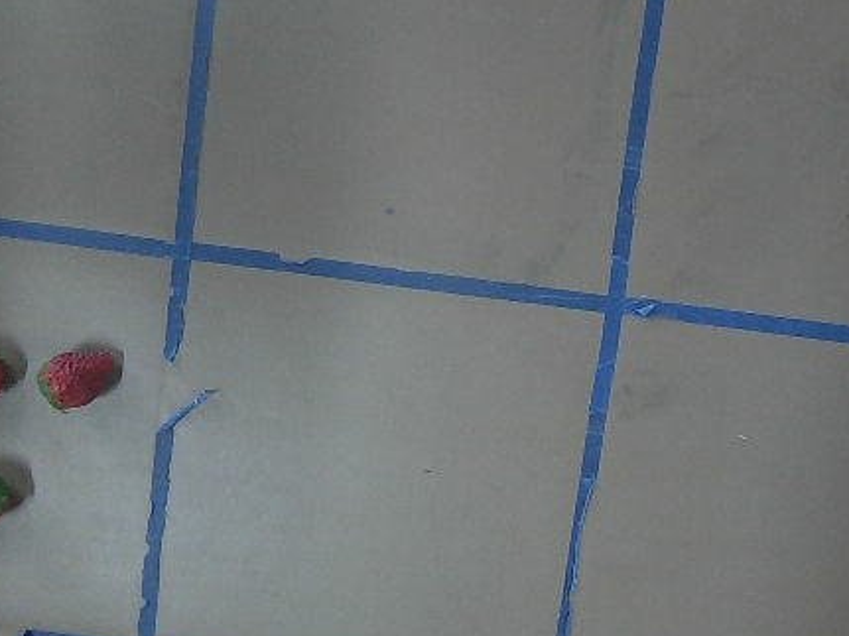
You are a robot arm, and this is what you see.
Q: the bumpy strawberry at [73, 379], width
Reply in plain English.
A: Width-wise, the bumpy strawberry at [73, 379] comes in at 2.9 centimeters.
